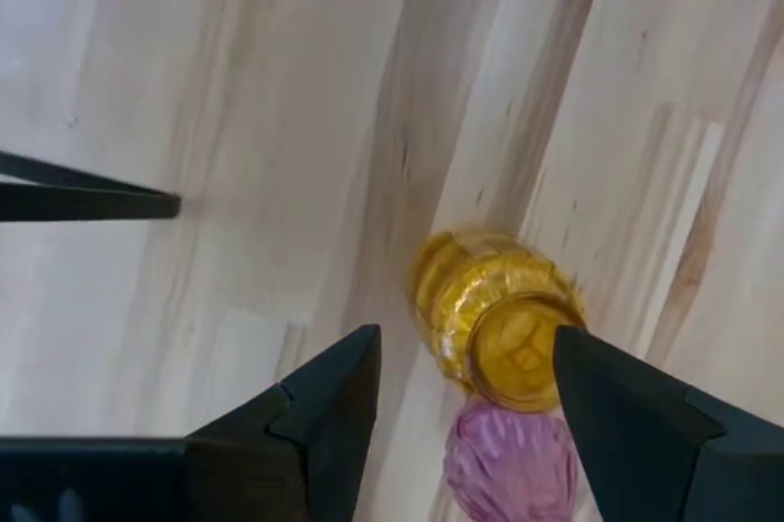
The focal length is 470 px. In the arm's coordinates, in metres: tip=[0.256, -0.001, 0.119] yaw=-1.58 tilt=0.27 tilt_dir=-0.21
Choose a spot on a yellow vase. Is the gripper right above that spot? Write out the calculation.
Yellow vase: at (494, 297)
Going straight down, the gripper lands at: (457, 316)
Offset right in the picture ≈ 0.011 m
Offset up in the picture ≈ 0.006 m
Picture right, in the arm's axes = (cos(yaw), sin(yaw)) = (cos(-1.58), sin(-1.58)) = (-0.009, -1.000)
Picture up, in the arm's axes = (-sin(yaw), cos(yaw)) = (1.000, -0.009)
Move = offset right * picture right + offset up * picture up = 0.011 * (-0.009, -1.000) + 0.006 * (1.000, -0.009) = (0.006, -0.011) m
New position = tip + move = (0.256, -0.001) + (0.006, -0.011) = (0.262, -0.012) m
Length of the move = sqrt(0.006^2 + (-0.011)^2) = 0.013 m
Lined up (within 0.02 m)? 0.013 < 0.02, so yes
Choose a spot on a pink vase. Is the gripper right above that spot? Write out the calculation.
Pink vase: at (510, 458)
Going straight down, the gripper lands at: (457, 316)
Offset right in the picture ≈ 0.027 m
Offset up in the picture ≈ -0.067 m
Picture right, in the arm's axes = (cos(yaw), sin(yaw)) = (cos(-1.58), sin(-1.58)) = (-0.009, -1.000)
Picture up, in the arm's axes = (-sin(yaw), cos(yaw)) = (1.000, -0.009)
Move = offset right * picture right + offset up * picture up = 0.027 * (-0.009, -1.000) + (-0.067) * (1.000, -0.009) = (-0.067, -0.026) m
New position = tip + move = (0.256, -0.001) + (-0.067, -0.026) = (0.189, -0.027) m
Length of the move = sqrt((-0.067)^2 + (-0.026)^2) = 0.072 m
Lined up (within 0.02 m)? 0.072 >= 0.02, so no
